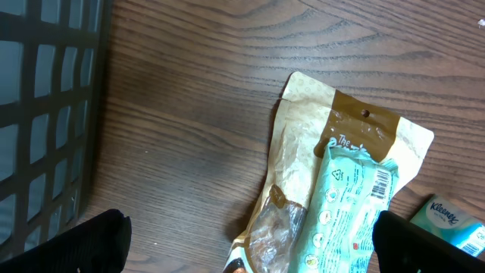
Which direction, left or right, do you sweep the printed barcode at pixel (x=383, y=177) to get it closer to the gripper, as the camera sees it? left
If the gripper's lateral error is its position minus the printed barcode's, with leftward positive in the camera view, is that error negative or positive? positive
